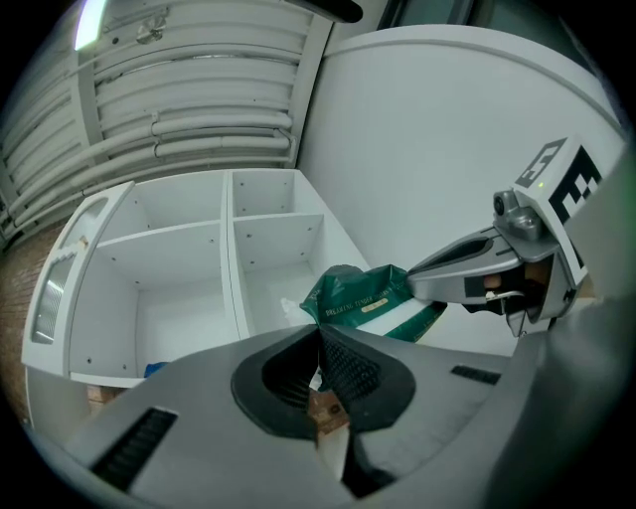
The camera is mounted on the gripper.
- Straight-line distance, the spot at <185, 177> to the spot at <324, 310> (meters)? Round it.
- 0.67 meters or so.
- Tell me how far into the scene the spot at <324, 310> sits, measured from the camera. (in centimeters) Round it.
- That's 12 centimeters.
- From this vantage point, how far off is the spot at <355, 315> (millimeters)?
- The camera is 123 millimeters from the spot at <355, 315>.
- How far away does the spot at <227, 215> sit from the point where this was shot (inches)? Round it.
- Looks like 13 inches.
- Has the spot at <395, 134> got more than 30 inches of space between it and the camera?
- nope
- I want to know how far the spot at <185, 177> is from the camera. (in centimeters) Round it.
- Estimated at 42 centimeters.
